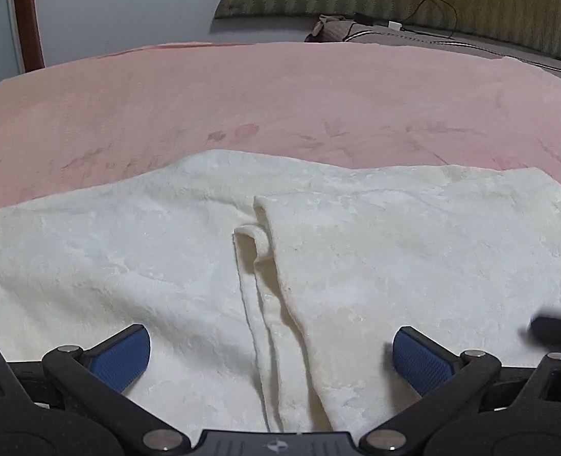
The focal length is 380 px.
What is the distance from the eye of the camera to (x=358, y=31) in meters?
1.10

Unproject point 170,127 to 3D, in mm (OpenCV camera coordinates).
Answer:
(-104, -96, 343)

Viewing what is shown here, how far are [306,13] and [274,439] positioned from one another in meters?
1.51

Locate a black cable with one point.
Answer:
(456, 21)

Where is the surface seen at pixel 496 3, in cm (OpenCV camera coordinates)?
(97.3, -102.6, 129.5)

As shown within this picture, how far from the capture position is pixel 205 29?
4.313 ft

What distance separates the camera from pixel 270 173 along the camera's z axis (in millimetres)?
235

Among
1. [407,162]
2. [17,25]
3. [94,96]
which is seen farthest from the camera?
[17,25]

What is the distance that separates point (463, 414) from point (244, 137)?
299mm

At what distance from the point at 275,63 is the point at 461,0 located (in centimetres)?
132.0

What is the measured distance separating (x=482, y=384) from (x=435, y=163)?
0.27m

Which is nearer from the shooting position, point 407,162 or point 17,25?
point 407,162

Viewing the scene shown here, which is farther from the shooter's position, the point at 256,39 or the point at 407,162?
the point at 256,39

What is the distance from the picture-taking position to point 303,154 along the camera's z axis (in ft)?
1.03

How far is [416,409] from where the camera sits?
71 mm

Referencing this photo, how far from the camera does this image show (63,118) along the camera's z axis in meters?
0.36

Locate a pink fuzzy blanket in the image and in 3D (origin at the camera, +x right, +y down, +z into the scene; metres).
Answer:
[281,101], at (0.001, -0.140, 0.407)

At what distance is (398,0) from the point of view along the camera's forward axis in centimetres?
129.0

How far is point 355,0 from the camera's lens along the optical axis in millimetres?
1280
